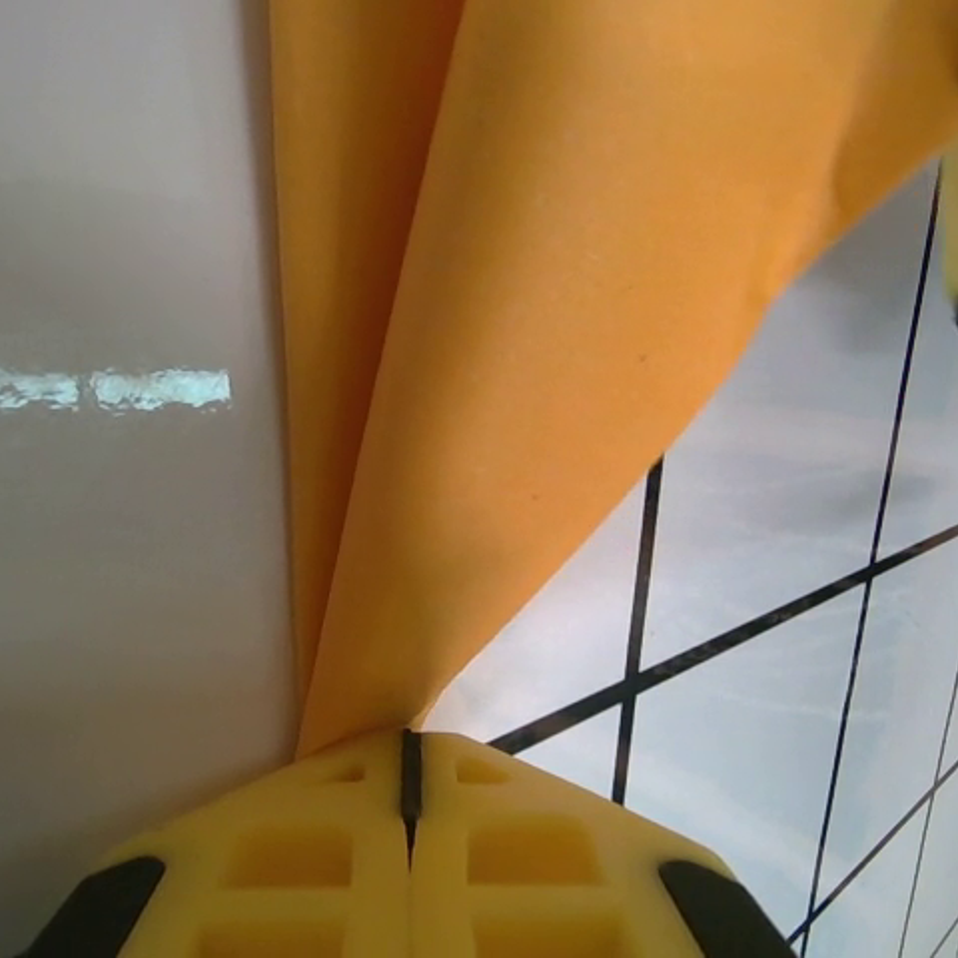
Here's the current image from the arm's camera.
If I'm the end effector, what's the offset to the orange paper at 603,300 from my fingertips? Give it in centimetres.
right 1.8 centimeters; up 5.5 centimeters; forward 0.6 centimeters

